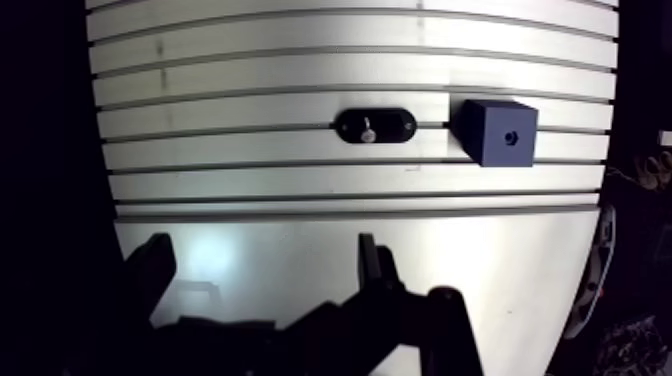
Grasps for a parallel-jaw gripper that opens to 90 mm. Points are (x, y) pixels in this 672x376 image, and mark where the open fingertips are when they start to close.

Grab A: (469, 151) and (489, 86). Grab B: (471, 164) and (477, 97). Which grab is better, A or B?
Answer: B

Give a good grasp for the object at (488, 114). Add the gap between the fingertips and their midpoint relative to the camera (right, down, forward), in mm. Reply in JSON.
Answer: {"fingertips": [[471, 164], [483, 97]], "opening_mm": 89, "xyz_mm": [185, -85, 457]}

